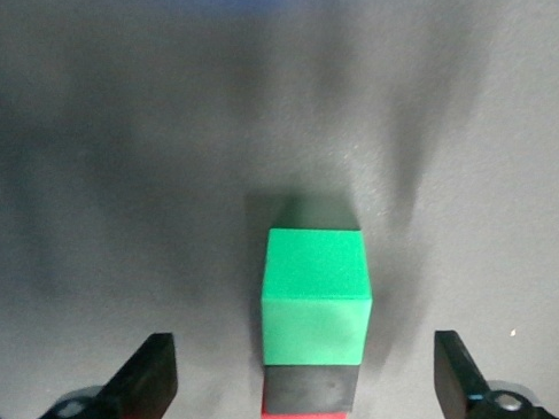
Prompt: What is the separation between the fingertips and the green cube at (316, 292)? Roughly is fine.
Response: 4 cm

